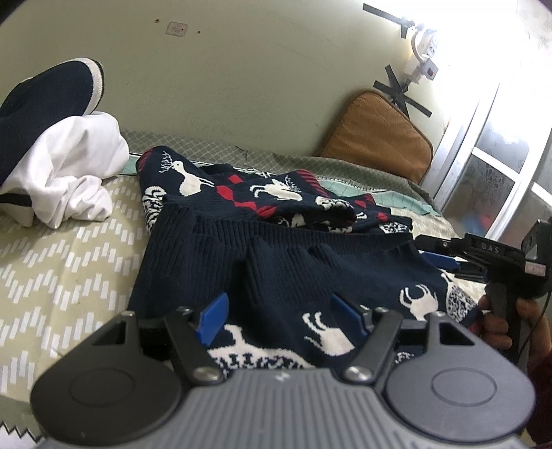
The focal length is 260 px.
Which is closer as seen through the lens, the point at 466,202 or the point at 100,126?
the point at 100,126

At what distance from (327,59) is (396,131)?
253mm

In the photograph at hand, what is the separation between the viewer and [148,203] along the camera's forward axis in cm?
21.0

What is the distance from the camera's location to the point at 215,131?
0.440 m

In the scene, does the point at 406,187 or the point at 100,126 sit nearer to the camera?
the point at 100,126

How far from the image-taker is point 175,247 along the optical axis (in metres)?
0.152

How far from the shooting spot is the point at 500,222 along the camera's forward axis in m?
0.492

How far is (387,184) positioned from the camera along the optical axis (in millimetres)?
587

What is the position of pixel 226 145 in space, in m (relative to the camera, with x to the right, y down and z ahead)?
(-0.101, -0.168, 0.450)

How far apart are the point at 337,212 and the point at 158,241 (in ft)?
0.616

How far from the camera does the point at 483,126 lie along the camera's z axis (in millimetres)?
551

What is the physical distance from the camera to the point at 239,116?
43.9 cm

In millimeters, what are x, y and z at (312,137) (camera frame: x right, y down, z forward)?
(66, -208, 514)

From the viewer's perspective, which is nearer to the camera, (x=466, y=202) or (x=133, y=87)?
(x=133, y=87)

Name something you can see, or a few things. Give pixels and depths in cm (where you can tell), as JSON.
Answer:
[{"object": "bed", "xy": [68, 276], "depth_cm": 13.2}, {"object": "white garment", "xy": [68, 166], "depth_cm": 16.7}, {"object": "white band", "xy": [96, 82]}]

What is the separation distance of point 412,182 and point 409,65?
0.327 meters

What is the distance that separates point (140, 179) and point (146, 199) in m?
0.039

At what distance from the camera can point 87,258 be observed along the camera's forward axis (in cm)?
15.2
